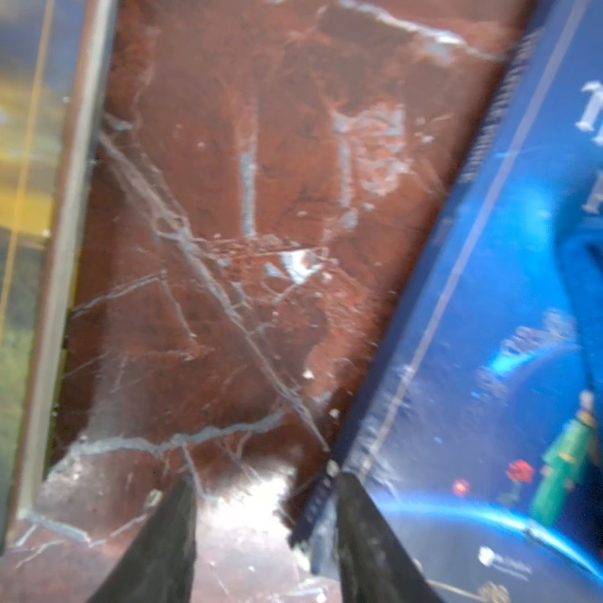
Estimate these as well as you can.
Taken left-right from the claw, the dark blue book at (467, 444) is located 6.6 cm to the right.
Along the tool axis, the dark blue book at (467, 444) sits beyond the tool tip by 1.7 cm.
